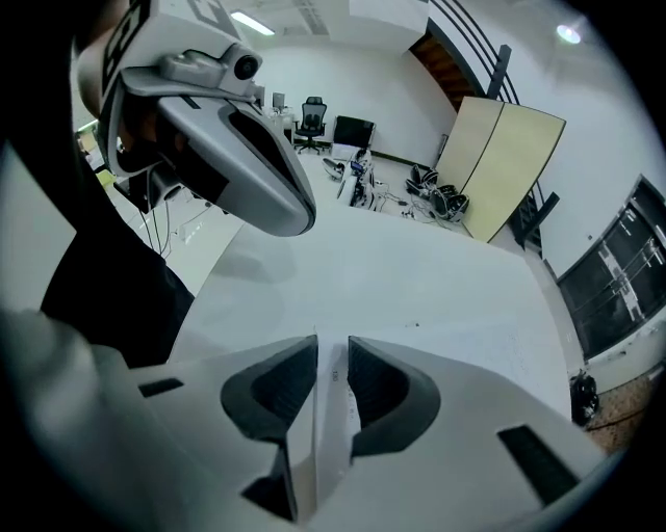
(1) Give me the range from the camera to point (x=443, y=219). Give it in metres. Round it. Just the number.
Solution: 1.8
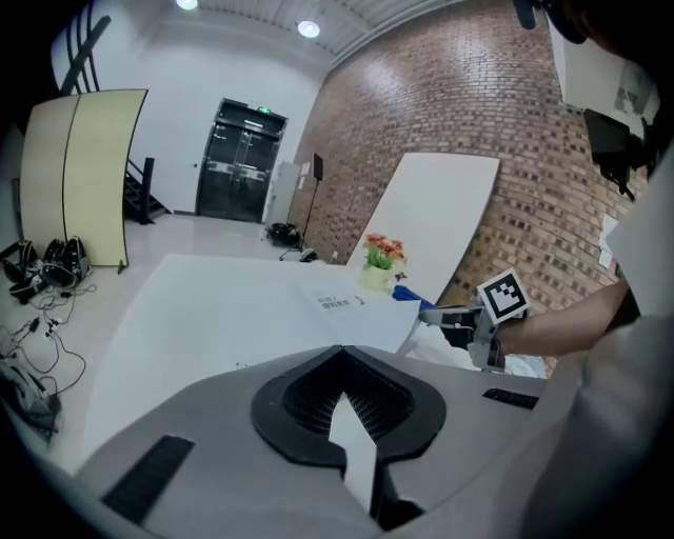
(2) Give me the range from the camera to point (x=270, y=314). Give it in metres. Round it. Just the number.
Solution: 0.3
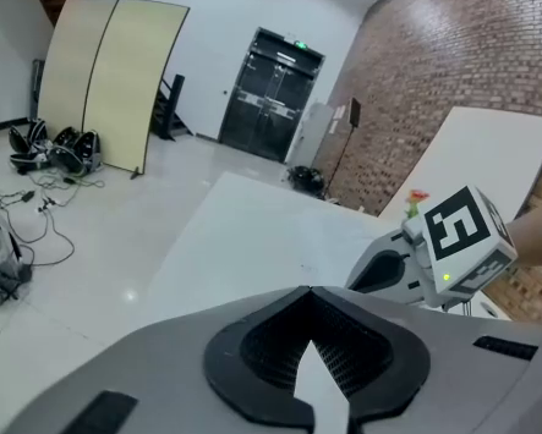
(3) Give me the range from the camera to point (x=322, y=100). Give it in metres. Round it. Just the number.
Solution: 4.4
